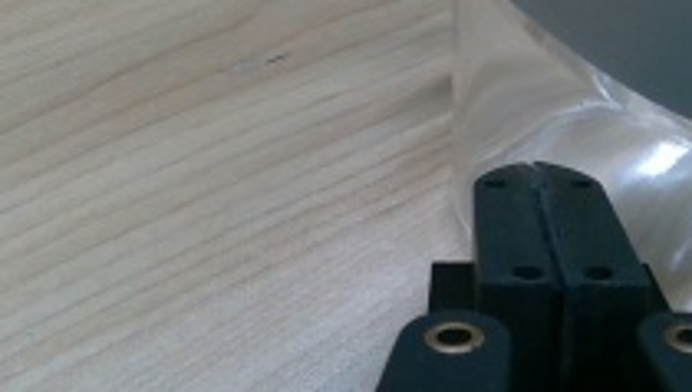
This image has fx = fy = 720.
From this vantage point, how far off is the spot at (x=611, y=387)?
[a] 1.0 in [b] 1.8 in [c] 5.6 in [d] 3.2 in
d
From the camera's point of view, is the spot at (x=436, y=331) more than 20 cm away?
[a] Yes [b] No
b
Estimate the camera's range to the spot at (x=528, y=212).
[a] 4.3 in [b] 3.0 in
a
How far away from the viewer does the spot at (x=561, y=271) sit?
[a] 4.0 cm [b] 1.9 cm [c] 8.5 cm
c
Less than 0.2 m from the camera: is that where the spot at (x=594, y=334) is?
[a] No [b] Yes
b
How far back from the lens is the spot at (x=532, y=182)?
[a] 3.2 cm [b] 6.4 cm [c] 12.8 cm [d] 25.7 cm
c
